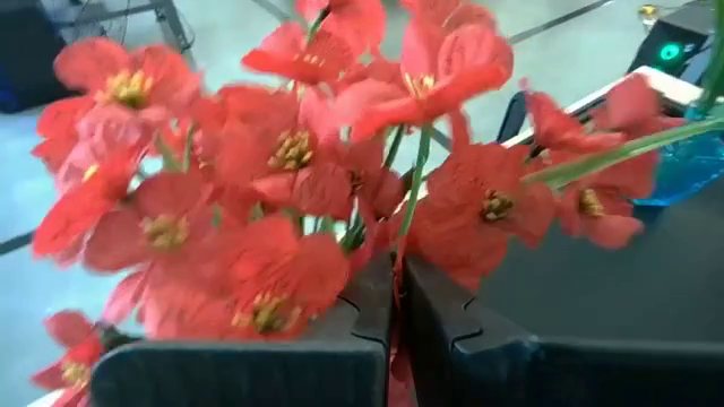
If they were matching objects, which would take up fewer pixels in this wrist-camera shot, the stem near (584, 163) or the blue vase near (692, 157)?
The blue vase.

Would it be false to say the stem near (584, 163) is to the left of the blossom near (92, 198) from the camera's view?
Yes.

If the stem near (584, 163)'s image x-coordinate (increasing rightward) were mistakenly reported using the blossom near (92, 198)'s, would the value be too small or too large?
Too small.

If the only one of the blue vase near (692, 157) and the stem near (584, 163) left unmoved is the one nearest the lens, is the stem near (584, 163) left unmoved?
Yes.

